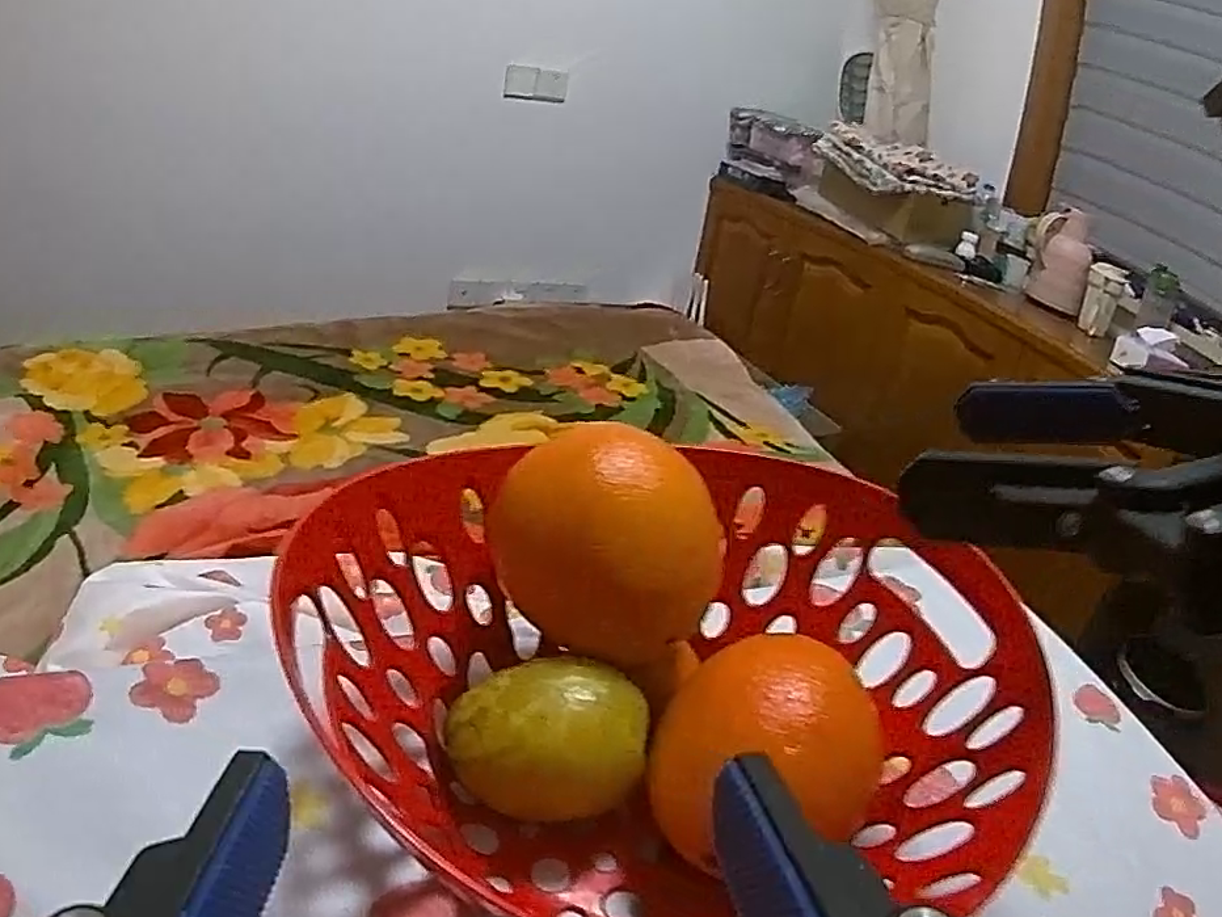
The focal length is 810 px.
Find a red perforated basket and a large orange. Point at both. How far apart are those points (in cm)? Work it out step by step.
Red perforated basket: pixel (391, 570), depth ≈ 27.5 cm
Large orange: pixel (602, 522), depth ≈ 25.0 cm
Offset across the image ≈ 7.1 cm
Depth offset = 27.5 - 25.0 = 2.5 cm
Total distance = √(offset across the image² + depth offset²) = √(7.1² + 2.5²) = 7.5 cm
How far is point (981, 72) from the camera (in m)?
1.53
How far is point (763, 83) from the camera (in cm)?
195.8
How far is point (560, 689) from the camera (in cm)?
24.7
